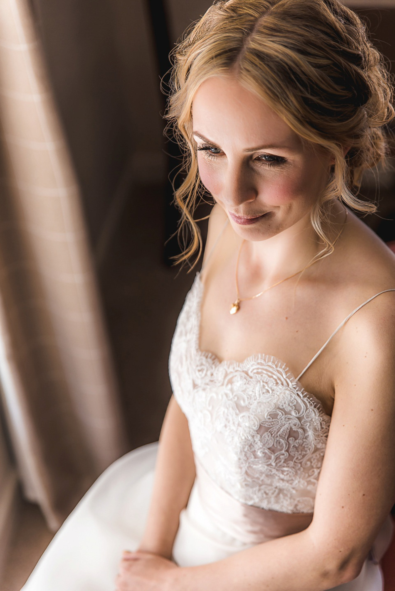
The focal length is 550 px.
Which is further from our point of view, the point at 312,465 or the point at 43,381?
the point at 43,381

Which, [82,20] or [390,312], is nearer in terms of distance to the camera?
[390,312]

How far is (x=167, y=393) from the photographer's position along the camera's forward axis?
227 centimetres

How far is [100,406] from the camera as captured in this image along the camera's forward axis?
1.71 meters

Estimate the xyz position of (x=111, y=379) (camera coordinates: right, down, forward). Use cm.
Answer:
(-26, 25, 167)

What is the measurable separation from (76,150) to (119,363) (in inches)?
42.0

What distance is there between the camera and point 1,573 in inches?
62.1

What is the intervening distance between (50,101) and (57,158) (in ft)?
0.42

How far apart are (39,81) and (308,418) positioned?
2.85 ft

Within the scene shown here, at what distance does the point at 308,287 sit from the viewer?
93cm

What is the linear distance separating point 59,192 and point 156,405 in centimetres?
116

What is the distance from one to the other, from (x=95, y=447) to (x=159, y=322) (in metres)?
0.89

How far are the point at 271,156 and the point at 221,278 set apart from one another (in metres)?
0.40

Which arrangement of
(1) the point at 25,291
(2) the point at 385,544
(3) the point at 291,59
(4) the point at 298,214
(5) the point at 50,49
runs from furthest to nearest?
(5) the point at 50,49
(1) the point at 25,291
(2) the point at 385,544
(4) the point at 298,214
(3) the point at 291,59

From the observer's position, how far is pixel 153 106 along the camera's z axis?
354 centimetres

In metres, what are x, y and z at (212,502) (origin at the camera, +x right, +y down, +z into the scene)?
(0.03, 0.41, 1.08)

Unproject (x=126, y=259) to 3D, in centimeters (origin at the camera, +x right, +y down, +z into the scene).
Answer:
(-39, -20, 304)

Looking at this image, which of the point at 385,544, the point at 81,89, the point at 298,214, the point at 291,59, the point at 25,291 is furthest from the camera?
the point at 81,89

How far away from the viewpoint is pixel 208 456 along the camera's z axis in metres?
1.02

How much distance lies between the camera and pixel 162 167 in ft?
11.8

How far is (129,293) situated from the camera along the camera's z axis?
9.29ft

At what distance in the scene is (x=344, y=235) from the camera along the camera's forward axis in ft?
3.00

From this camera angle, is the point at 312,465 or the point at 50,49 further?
the point at 50,49
